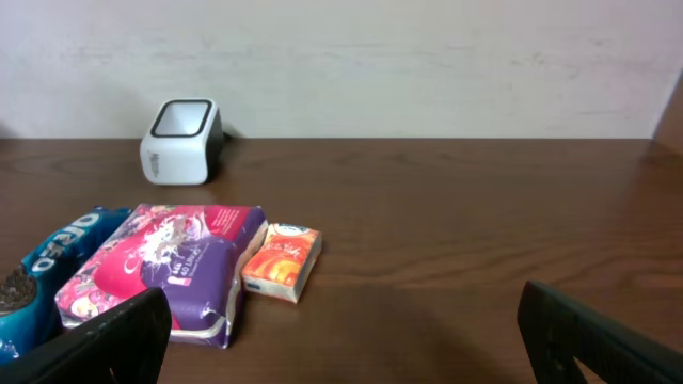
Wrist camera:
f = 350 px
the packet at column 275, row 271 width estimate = 48 millimeters
